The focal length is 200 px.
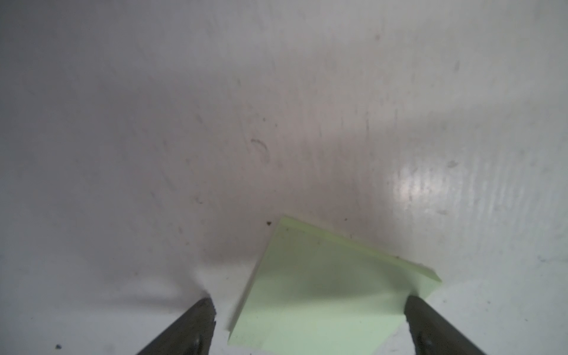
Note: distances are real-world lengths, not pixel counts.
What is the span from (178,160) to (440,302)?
0.129 meters

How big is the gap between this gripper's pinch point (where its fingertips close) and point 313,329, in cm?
2.0

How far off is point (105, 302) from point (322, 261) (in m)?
0.107

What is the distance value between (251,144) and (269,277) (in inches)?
2.14

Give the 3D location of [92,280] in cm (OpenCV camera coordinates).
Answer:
(-9.2, 3.9, 8.9)

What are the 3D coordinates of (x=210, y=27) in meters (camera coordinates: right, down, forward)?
(-0.022, -0.037, 0.050)

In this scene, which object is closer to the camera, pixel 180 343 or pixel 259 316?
pixel 180 343

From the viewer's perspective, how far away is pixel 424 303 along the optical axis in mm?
83

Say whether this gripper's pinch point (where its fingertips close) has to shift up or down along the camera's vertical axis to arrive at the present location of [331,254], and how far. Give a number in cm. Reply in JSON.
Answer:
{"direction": "up", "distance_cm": 2.5}

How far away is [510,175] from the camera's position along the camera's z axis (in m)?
0.068

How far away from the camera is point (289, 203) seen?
7.2cm

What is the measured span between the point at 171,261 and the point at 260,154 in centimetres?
6.1

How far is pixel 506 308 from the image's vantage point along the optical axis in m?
0.101

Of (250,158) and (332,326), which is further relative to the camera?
(332,326)

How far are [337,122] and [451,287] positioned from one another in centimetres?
9.2

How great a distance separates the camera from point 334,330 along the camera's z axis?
0.102 m

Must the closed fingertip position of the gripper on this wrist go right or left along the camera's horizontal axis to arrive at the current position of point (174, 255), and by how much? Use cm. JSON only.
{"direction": "left", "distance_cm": 5.2}

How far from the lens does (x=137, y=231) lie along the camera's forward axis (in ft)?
0.254

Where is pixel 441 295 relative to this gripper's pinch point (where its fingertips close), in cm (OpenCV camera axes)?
(6.9, -0.2, 0.0)

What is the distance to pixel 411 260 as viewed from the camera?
0.279ft

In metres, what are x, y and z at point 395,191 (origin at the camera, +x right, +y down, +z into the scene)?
(0.035, 0.002, 0.070)

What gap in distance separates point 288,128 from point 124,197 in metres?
0.064

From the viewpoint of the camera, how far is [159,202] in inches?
2.83

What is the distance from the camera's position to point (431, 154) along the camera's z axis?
0.211ft
